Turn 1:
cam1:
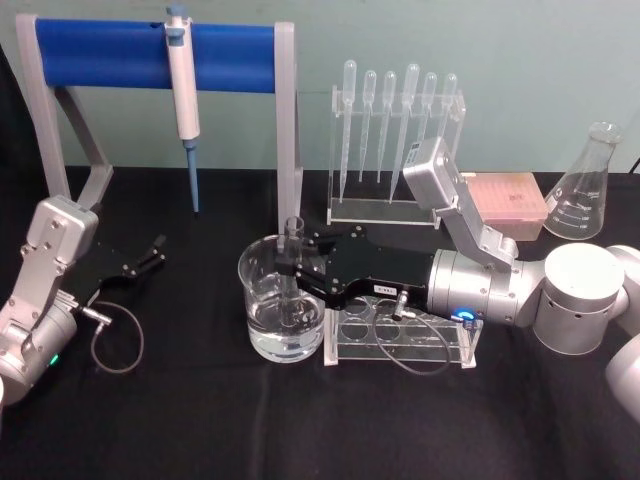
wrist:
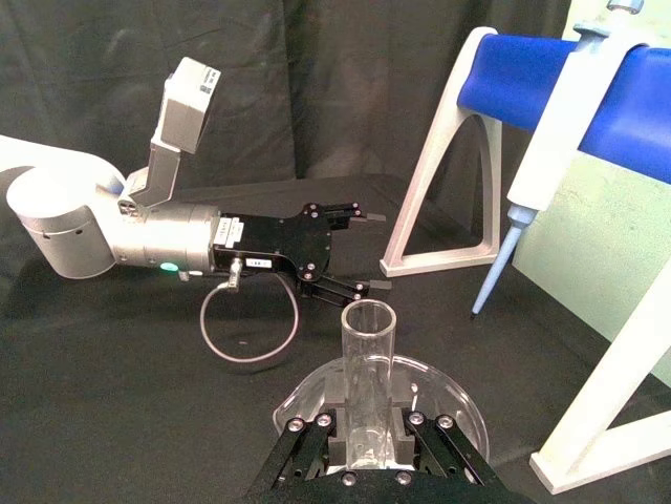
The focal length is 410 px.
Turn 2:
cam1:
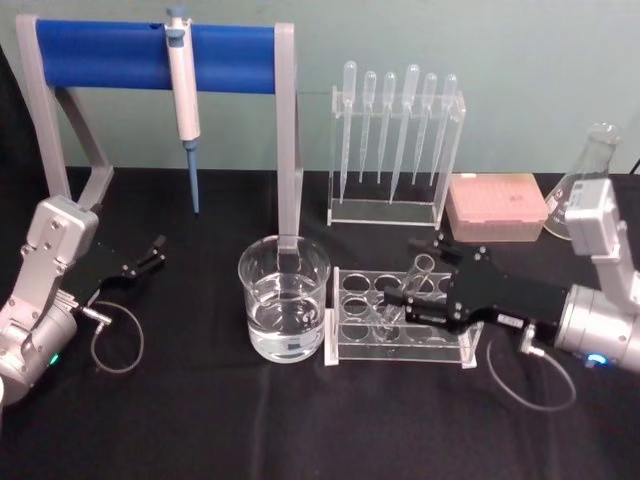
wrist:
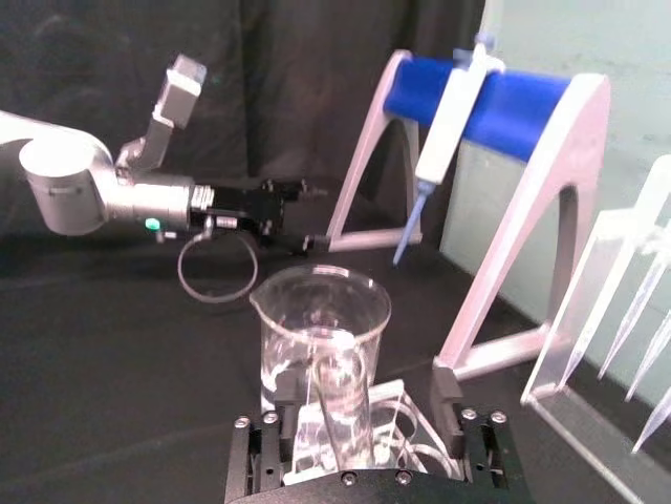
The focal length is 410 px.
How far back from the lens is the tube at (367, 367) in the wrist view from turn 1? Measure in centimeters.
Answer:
about 13.3 centimeters
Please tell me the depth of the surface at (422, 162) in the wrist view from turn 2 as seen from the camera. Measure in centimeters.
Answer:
about 41.4 centimeters
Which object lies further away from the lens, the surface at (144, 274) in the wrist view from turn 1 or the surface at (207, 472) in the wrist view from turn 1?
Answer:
the surface at (144, 274) in the wrist view from turn 1
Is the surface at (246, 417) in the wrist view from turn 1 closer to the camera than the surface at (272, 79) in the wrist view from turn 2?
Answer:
yes
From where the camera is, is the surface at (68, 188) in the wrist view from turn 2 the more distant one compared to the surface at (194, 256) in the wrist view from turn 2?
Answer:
no
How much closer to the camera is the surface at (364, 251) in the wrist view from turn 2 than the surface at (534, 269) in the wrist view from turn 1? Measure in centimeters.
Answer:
28.4 centimeters
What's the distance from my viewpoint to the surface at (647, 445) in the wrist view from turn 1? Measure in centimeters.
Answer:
about 30.4 centimeters
